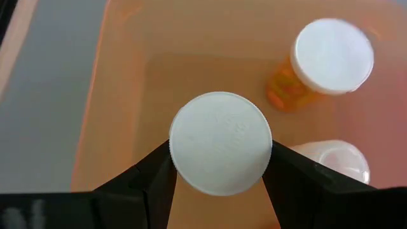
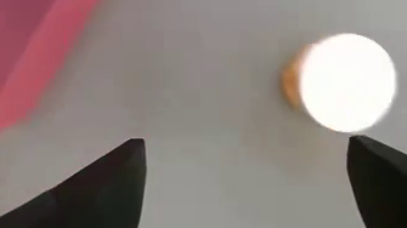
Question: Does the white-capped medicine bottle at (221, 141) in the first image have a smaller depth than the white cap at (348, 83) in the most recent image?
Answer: Yes.

